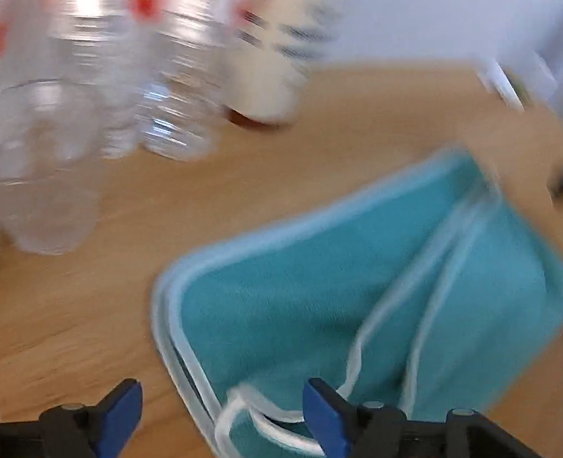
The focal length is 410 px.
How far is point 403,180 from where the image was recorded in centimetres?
35.8

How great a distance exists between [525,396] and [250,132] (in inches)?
12.08

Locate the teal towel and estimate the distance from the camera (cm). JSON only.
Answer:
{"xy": [360, 288], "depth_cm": 27.3}

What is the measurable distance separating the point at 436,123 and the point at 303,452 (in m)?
0.379

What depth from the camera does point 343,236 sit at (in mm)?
296

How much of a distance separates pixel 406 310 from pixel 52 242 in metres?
0.232

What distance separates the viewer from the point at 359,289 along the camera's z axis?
27.2cm

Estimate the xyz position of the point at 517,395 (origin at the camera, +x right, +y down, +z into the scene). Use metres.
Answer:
(0.187, 0.117, 0.263)

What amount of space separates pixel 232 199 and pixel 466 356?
20.2 centimetres

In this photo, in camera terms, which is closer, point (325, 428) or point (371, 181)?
point (325, 428)

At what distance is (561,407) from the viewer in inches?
10.62

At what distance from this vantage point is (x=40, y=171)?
0.171 metres

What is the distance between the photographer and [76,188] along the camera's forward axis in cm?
19.5

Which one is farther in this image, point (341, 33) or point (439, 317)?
point (341, 33)

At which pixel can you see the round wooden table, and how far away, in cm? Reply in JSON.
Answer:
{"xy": [57, 304], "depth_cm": 21.0}

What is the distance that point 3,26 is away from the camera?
16.1 centimetres

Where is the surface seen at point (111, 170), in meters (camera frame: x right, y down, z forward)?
(-0.120, -0.045, 0.280)

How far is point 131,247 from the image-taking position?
9.71 inches
